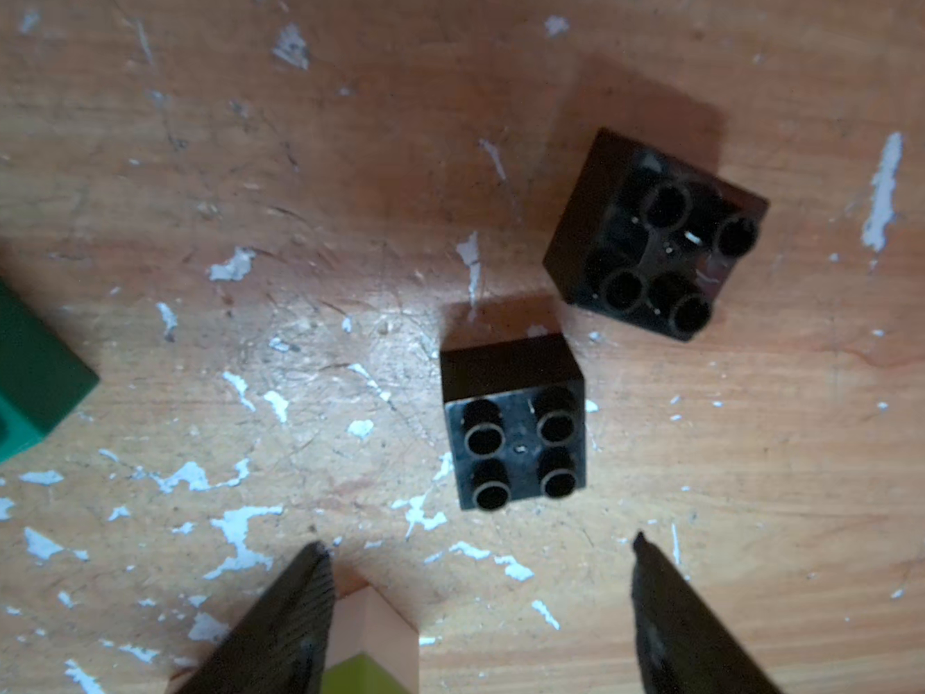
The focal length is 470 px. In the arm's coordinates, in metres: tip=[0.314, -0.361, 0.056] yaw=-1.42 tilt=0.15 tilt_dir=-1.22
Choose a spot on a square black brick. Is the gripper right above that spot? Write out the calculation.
Square black brick: at (515, 398)
Where the gripper would land: (465, 498)
Gap right in the image ~ 0.011 m
Gap up in the image ~ 0.025 m
Image right, in the arm's axes = (cos(yaw), sin(yaw)) = (cos(-1.42), sin(-1.42)) = (0.150, -0.989)
Image up, in the arm's axes = (-sin(yaw), cos(yaw)) = (0.989, 0.150)
Move = gap right * image right + gap up * image up = 0.011 * (0.150, -0.989) + 0.025 * (0.989, 0.150) = (0.026, -0.007) m
Goal = tip + move = (0.314, -0.361) + (0.026, -0.007) = (0.340, -0.368) m
Distance to move = sqrt(0.026**2 + (-0.007)**2) = 0.027 m
Lined up (within 0.02 m)? 0.027 >= 0.02, so no
